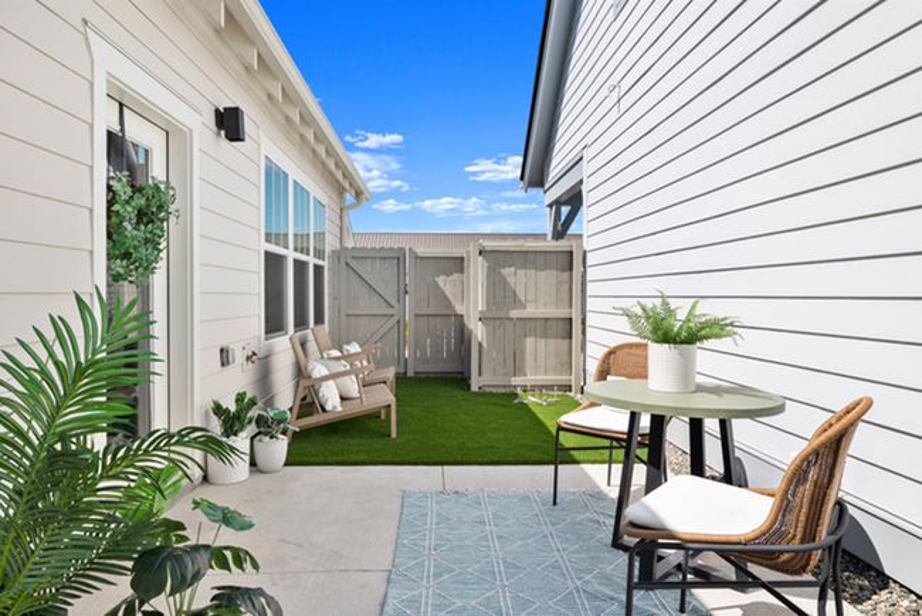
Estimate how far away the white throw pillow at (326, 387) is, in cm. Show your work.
Edges: (314, 360), (334, 412)
Real span ≈ 43.8 cm
Apparent span = √((334 - 314)² + (412 - 360)²) = 56 px
Focal length ≈ 530 px
Distance = focal length × real span / apparent span = 530 × 43.8 / 56 = 414.5 cm
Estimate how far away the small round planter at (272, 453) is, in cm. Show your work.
Edges: (268, 436), (268, 472)
Real span ≈ 23.3 cm
Apparent span = 472 - 436 = 36 px
Distance = focal length × real span / apparent span = 530 × 23.3 / 36 = 343.0 cm
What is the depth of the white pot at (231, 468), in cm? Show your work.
Edges: (231, 436), (231, 484)
Real span ≈ 29.6 cm
Apparent span = 484 - 436 = 48 px
Distance = focal length × real span / apparent span = 530 × 29.6 / 48 = 326.8 cm
